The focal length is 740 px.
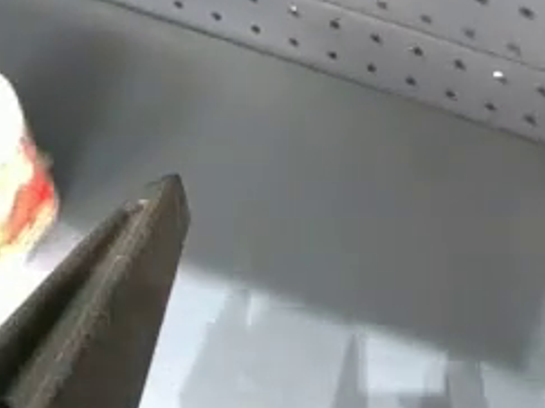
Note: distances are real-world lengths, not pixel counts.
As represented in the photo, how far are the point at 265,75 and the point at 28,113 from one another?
131mm

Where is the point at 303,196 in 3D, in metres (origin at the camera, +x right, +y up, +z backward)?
(0.018, 0.004, -0.393)

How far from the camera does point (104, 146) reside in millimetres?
419

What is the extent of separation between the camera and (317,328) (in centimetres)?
35.2

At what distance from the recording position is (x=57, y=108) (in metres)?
0.437

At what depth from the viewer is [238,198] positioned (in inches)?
15.48

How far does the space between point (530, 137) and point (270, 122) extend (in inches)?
5.76

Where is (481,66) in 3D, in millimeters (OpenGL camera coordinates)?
(109, 72, -374)

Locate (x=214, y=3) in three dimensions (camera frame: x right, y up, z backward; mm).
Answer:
(-31, 113, -431)

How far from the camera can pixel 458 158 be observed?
401 mm

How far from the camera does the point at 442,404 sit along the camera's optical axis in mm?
328

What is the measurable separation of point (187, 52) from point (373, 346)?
8.29 inches

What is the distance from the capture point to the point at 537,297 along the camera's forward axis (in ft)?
1.175

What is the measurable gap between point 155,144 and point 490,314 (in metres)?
0.199

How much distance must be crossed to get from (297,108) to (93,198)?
0.118 metres

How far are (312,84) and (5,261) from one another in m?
0.185

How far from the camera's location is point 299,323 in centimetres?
35.4

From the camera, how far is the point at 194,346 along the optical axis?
13.77 inches
